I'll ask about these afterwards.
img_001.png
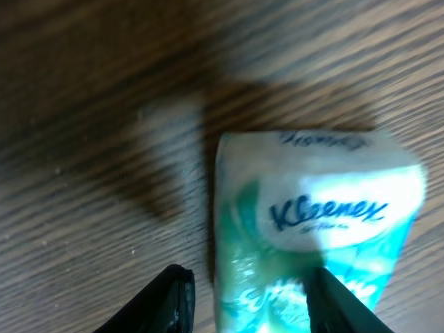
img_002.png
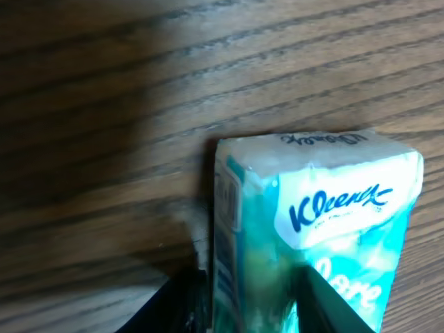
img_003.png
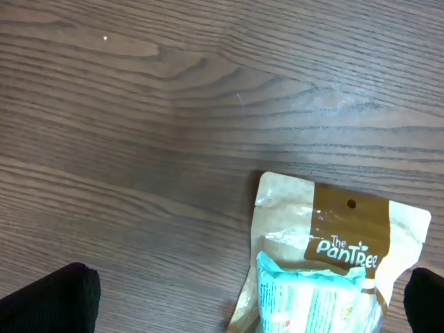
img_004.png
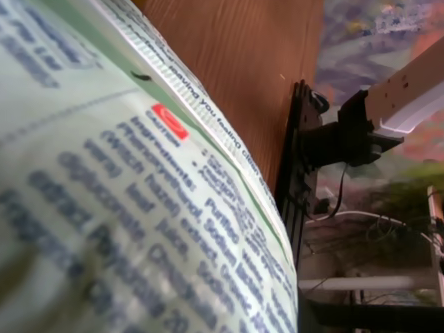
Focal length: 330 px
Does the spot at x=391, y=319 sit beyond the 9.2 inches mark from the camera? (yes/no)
Yes.
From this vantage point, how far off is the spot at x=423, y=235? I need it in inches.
It's about 48.0 inches away.
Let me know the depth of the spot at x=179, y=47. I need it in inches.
Depth: 15.8 inches.
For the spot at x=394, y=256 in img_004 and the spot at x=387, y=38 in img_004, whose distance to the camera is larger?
My answer is the spot at x=394, y=256 in img_004.
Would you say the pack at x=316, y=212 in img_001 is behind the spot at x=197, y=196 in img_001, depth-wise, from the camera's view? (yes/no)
No.
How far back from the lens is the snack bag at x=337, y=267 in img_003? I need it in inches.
The depth is 9.2 inches.
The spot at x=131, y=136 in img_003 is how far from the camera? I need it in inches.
It's 11.0 inches away.
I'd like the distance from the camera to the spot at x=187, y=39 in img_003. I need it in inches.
Estimated at 10.4 inches.
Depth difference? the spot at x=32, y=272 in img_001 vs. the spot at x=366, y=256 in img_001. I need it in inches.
0.9 inches, approximately.
